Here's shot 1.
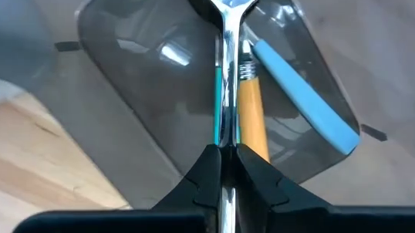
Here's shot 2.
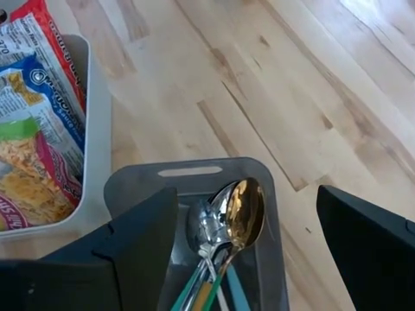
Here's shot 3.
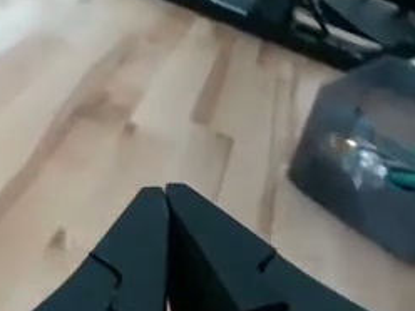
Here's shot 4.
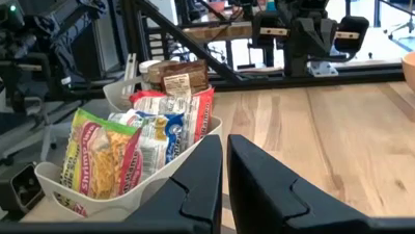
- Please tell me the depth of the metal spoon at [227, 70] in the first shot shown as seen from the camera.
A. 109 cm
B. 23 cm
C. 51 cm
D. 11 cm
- D.
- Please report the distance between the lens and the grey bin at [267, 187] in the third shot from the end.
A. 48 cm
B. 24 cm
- B.
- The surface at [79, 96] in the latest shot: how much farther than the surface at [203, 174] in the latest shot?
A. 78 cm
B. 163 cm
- A.
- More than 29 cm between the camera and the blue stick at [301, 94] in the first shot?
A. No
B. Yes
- A.
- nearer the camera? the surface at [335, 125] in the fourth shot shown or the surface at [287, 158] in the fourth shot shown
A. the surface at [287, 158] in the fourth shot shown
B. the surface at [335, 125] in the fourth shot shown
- A.
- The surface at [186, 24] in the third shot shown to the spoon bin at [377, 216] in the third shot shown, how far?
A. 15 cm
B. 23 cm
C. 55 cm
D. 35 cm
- D.
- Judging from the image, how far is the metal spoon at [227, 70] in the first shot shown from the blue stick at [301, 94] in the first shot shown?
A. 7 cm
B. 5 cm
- A.
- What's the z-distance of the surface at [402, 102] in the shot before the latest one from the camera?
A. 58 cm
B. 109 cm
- A.
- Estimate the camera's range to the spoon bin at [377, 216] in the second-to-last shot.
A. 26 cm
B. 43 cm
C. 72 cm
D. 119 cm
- B.
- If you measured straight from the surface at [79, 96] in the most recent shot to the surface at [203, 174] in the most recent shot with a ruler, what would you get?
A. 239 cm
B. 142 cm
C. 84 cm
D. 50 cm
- C.
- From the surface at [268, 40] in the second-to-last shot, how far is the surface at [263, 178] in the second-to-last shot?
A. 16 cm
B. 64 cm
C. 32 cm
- C.
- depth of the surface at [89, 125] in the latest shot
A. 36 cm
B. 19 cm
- A.
